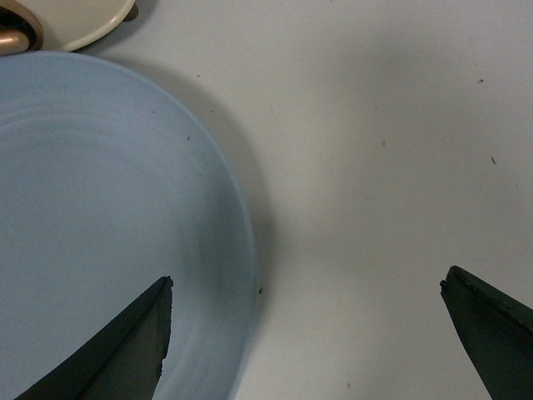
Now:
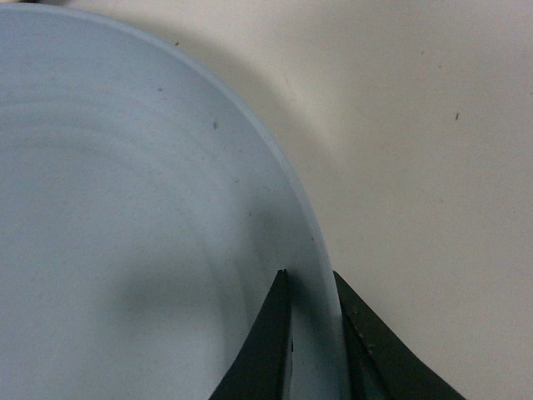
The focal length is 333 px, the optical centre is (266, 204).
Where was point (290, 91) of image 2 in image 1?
[280, 124]
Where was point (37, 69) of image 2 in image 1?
[113, 96]
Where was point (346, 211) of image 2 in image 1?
[309, 208]
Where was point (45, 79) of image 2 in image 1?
[118, 103]
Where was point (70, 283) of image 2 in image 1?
[120, 238]
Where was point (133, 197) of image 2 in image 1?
[168, 185]
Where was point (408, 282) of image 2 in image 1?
[347, 258]
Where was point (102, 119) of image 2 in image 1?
[152, 132]
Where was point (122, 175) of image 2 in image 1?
[161, 170]
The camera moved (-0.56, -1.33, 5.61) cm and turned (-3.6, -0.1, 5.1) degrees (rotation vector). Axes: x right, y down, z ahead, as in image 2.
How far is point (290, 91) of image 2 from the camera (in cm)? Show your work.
Match in image 1: (280, 124)
Lens distortion: small
Without the rotation = (280, 124) rotated by (3.6, 0.1, -5.1) degrees = (273, 101)
Disparity in x = 273 - 290 = -17 px
Pixels from centre = 273 - 266 = 7 px
Depth = (focal length × move right - pixels from centre × move ahead) / disparity = (333 × (-0.56) - 7 × 5.61) / (-17) = (-186.48 - 39.27) / (-17) = -225.75 / (-17) = 13.3 cm
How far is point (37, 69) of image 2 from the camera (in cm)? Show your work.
Match in image 1: (113, 96)
Lens distortion: small
Without the rotation = (113, 96) rotated by (3.6, 0.1, -5.1) degrees = (100, 87)
Disparity in x = 100 - 37 = 63 px
Pixels from centre = 100 - 266 = -166 px
Depth = (focal length × move right - pixels from centre × move ahead) / disparity = (333 × (-0.56) - (-166) × 5.61) / 63 = (-186.48 - (-931.26)) / 63 = 744.78 / 63 = 11.8 cm
